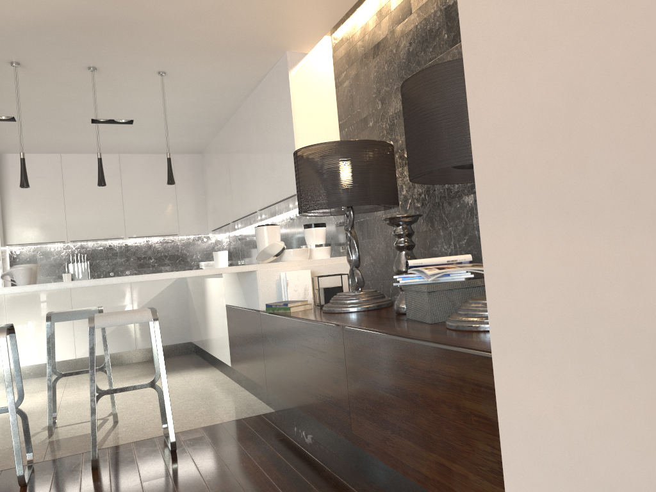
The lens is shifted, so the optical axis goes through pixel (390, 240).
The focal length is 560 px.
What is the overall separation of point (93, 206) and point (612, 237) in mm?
6952

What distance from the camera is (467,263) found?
105 inches

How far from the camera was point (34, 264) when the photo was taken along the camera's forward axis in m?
3.58

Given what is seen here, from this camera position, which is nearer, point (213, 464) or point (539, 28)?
point (539, 28)

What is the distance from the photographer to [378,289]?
379 cm

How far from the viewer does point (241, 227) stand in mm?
6653

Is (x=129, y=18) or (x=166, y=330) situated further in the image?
(x=166, y=330)

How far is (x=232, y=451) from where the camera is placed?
3.05 meters

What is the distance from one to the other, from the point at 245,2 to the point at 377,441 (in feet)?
8.20

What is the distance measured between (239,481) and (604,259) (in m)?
2.27

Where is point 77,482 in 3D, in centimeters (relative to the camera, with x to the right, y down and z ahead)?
(-155, 120, 279)

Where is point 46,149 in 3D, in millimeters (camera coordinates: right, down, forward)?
(-3828, -1012, 6282)

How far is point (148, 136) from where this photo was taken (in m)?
6.10

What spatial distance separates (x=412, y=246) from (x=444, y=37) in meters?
1.09

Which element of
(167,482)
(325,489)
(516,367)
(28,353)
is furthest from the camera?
(28,353)

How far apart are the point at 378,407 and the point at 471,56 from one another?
155 cm

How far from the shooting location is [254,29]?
3.62 m

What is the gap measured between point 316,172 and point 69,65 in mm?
2188

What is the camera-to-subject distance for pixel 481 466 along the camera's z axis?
1.67 m

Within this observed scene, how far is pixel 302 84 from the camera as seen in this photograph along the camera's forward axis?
13.4 feet

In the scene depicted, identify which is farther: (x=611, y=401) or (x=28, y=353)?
(x=28, y=353)

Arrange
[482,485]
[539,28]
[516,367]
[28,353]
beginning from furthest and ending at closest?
[28,353] → [482,485] → [516,367] → [539,28]

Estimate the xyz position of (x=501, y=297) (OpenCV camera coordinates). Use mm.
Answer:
(222, 113, 1119)
